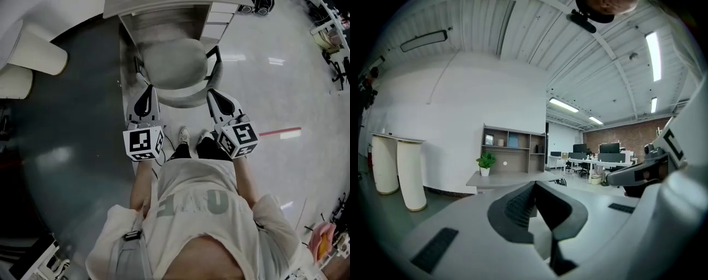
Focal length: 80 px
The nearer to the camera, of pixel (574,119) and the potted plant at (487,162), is the potted plant at (487,162).
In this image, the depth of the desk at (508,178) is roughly 841 mm.
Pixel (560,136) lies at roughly 4816 mm from the camera.
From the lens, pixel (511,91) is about 1223 mm away.
